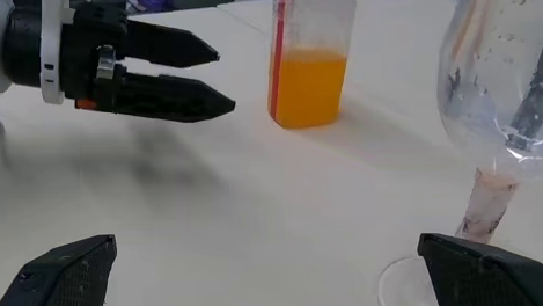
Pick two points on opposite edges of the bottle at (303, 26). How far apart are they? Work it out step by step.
Real size ≈ 5.8 cm
Opposite edges: (276, 23), (351, 33)
Apparent size = √((351 - 276)² + (33 - 23)²) = 76 px
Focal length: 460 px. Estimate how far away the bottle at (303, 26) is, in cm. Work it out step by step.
Depth = focal length · real size / apparent size = 460 · 5.8 / 76 = 35.1 cm
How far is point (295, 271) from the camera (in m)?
0.250
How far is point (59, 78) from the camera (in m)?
0.277
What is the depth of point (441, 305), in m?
0.094
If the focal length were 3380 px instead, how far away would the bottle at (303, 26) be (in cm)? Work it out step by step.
Depth = focal length · real size / apparent size = 3380 · 5.8 / 76 = 257.9 cm
